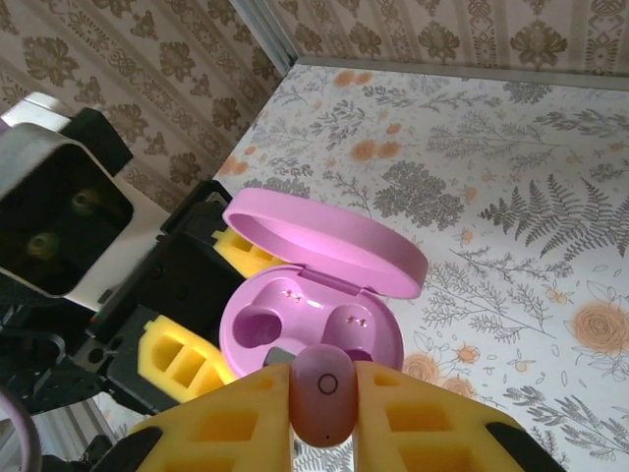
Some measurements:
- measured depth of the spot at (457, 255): 17 inches.
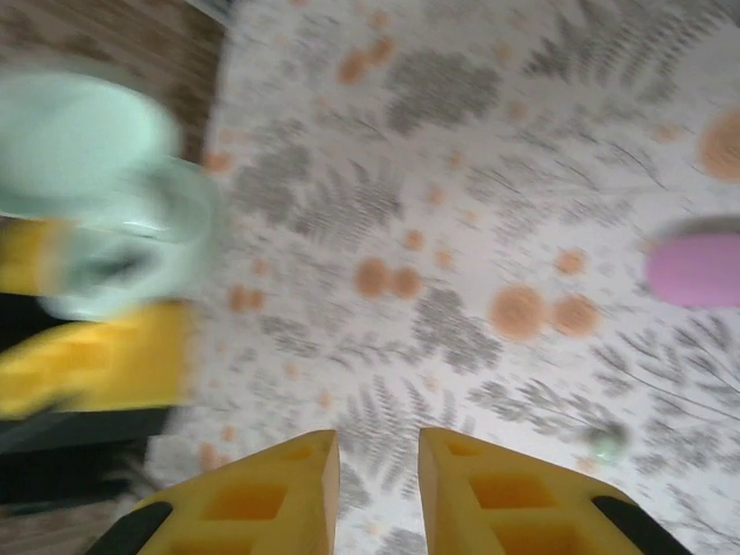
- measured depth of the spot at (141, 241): 5 inches.
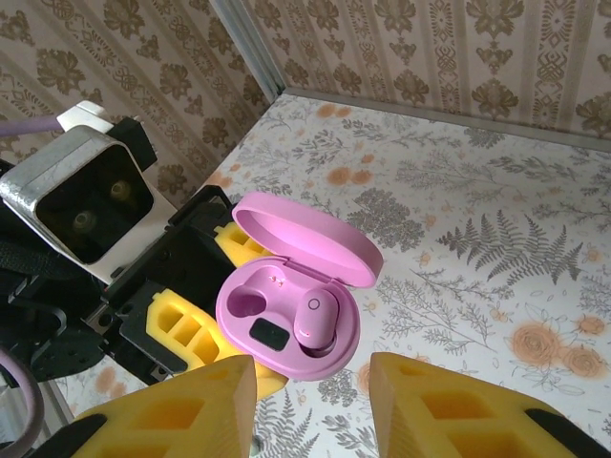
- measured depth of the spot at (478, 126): 23 inches.
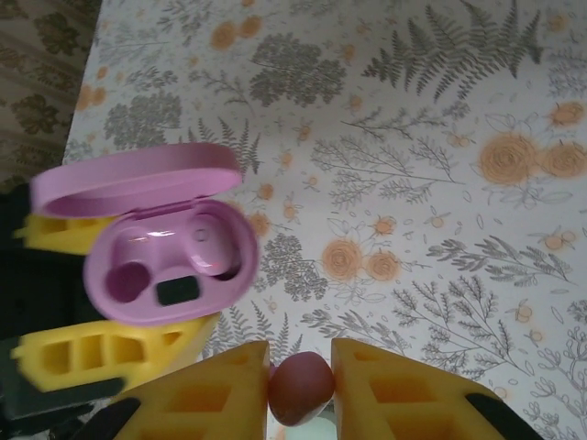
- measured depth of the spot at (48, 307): 6 inches.
